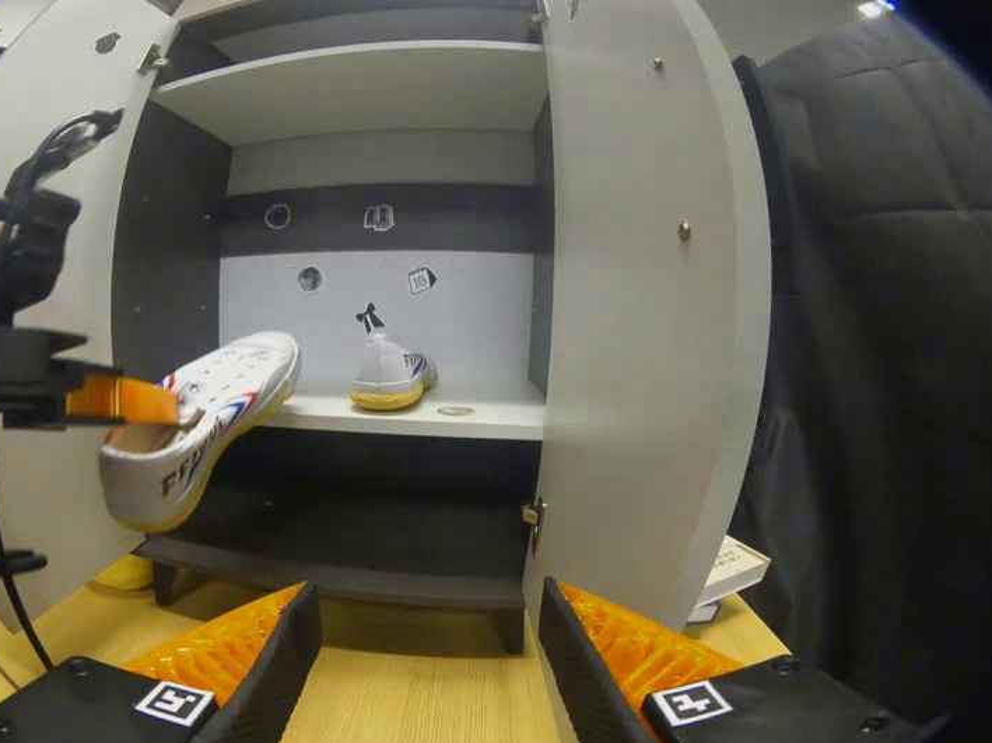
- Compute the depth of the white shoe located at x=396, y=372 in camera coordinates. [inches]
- 16.2 inches.
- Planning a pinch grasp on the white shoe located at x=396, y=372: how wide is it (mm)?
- 67 millimetres
